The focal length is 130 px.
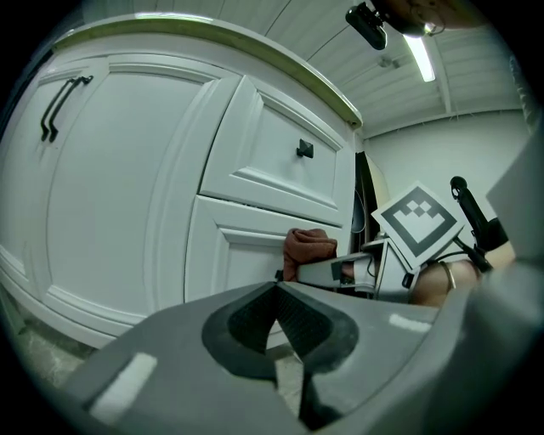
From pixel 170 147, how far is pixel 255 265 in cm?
19.5

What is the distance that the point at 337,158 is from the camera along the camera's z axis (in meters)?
0.266

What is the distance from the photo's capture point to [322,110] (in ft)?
0.823

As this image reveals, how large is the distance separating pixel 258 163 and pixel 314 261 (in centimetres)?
15.5

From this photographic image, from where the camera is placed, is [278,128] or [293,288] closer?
[293,288]

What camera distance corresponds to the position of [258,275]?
0.604ft

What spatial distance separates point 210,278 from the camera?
14.4cm

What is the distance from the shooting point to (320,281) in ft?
0.452

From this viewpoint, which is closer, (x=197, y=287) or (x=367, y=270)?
(x=367, y=270)

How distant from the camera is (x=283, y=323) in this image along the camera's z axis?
9.1cm

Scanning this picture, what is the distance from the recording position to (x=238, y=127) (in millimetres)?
155

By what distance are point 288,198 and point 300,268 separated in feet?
0.344

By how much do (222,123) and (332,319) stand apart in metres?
0.225

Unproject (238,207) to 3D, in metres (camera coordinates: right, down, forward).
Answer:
(-0.043, -0.013, 0.159)

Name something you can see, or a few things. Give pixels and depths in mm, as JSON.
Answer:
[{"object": "cloth", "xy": [307, 246], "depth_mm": 153}]

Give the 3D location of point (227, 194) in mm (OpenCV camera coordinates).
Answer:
(-56, -28, 152)

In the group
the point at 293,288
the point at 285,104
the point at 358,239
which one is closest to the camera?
the point at 293,288

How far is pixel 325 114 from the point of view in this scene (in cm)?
25.4
